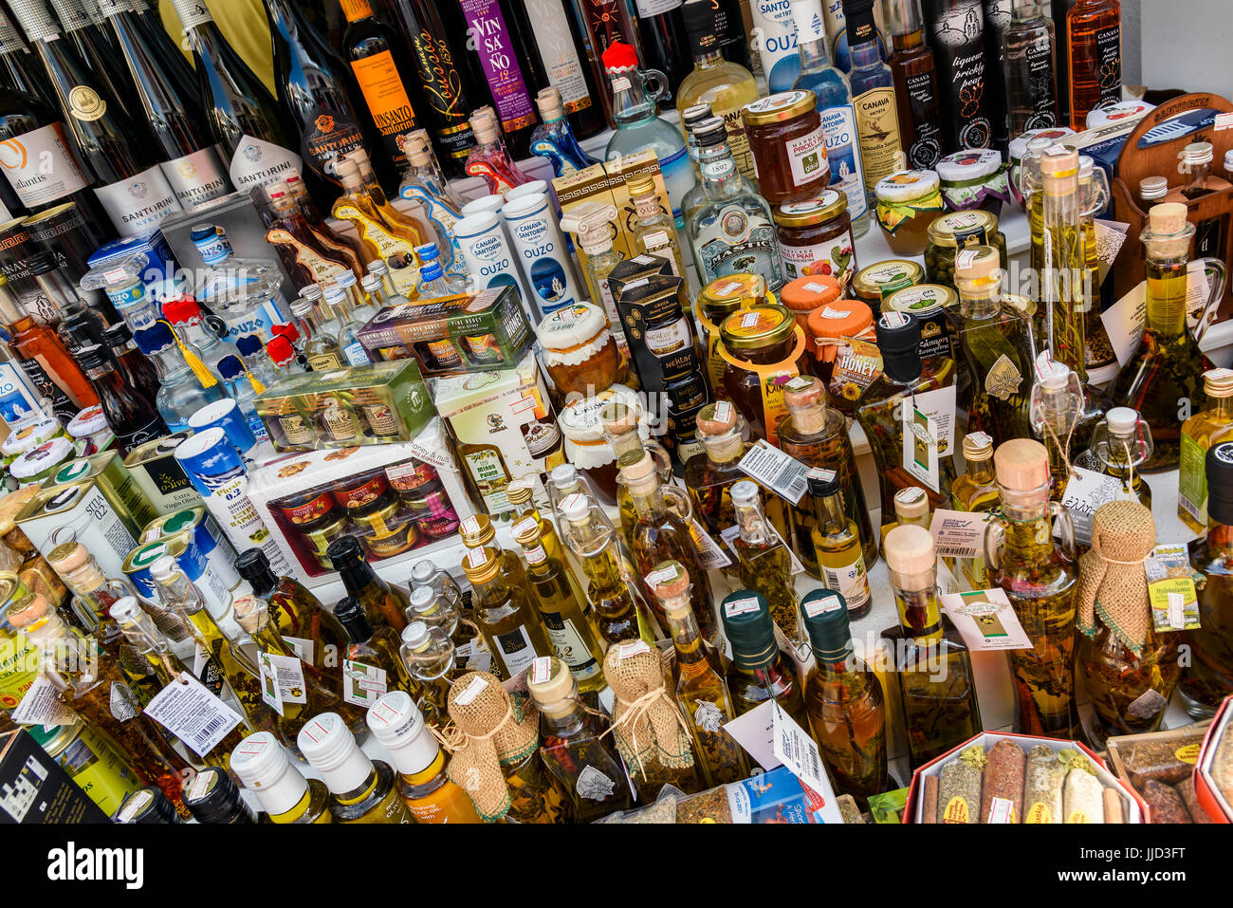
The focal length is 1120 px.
> how long is the bottle with herbs inside located at column 1037, row 588 actually, not in the image
Measure in centimetres. Return JSON.
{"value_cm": 19.7}
> Not the length, the width: how wide is the bottle with herbs inside located at column 1037, row 588 (centimetres)? Return JSON.
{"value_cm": 5.5}
> What's the actual width across the jam jar located at column 763, row 364 (centimetres)? Return JSON.
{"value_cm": 6.6}
> Grasp planning: width of the bottle with green cap located at column 842, row 701 (centimetres)? Return JSON.
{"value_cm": 5.3}
> Give the depth of the jam jar located at column 763, row 364 relative to the camera. Measure in centimetres. Return JSON.
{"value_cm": 95.0}
